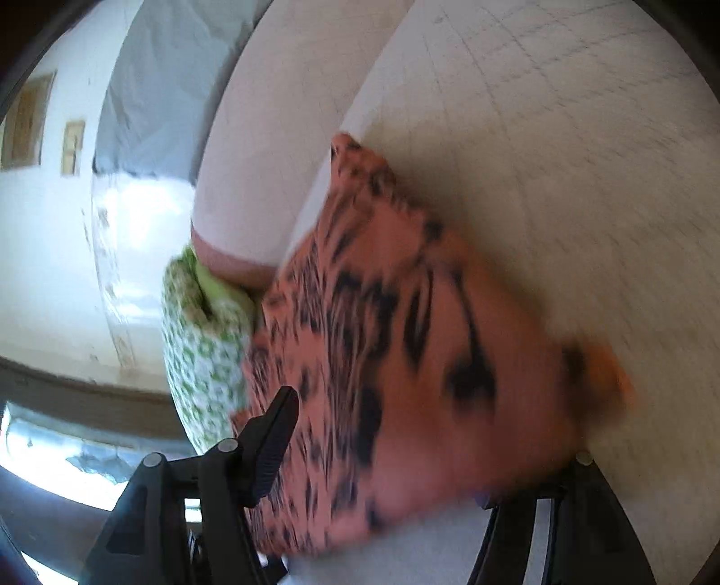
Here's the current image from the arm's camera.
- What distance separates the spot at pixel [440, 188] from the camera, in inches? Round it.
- The depth is 5 in.
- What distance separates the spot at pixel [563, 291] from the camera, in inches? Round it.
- The depth is 3 in.
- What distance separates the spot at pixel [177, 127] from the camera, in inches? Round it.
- The depth is 15 in.
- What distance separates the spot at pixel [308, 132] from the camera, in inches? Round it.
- The depth is 14 in.
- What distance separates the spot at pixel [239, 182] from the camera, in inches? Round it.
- The depth is 15 in.
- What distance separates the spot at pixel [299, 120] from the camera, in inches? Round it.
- The depth is 13 in.
